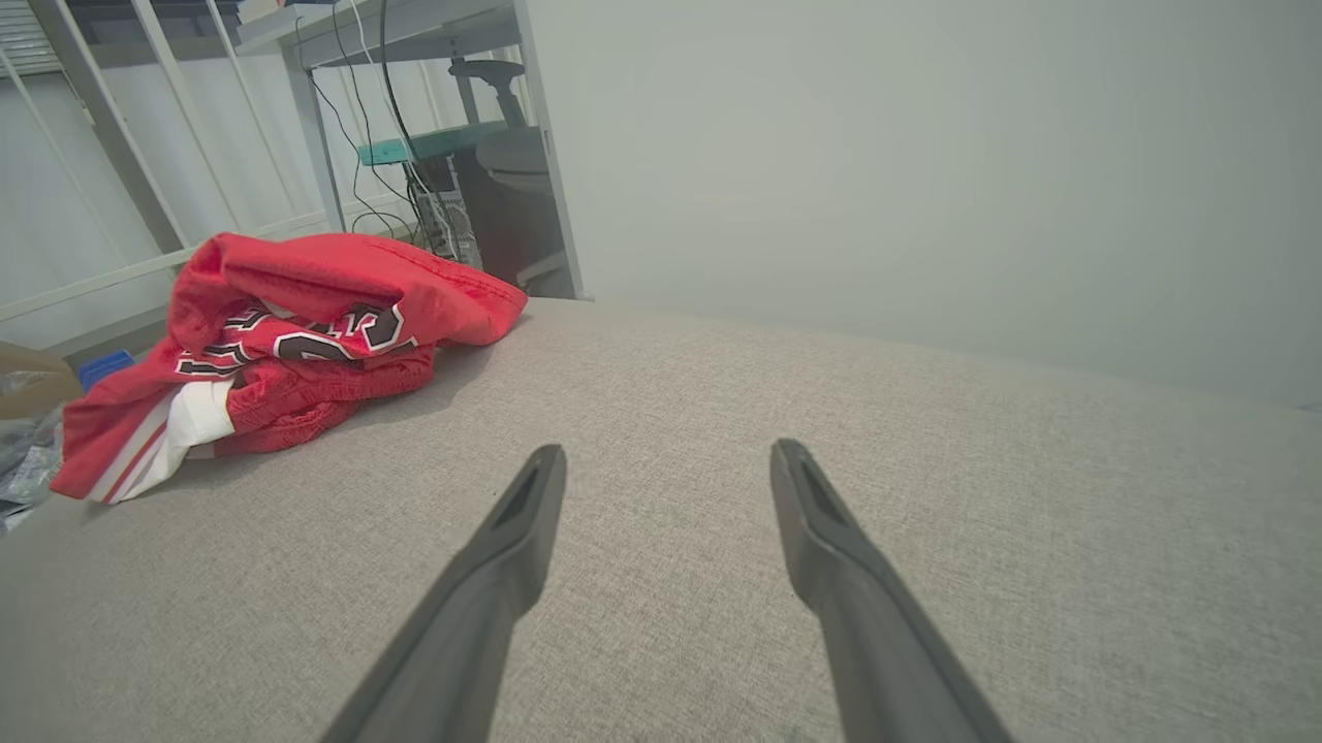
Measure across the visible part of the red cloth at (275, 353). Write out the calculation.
Actual span ≈ 13.3 cm
Endpoints: (238, 236), (304, 441)
Apparent span = √((304 − 238)² + (441 − 236)²) = 215 px
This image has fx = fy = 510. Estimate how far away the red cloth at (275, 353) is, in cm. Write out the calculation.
Distance = focal length × actual span / apparent span = 510 × 13.3 / 215 = 31.5 cm
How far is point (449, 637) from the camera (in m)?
0.07
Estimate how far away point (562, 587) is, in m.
0.21
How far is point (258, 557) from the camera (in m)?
0.26
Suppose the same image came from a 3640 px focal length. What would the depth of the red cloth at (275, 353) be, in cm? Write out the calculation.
Distance = focal length × actual span / apparent span = 3640 × 13.3 / 215 = 225.2 cm
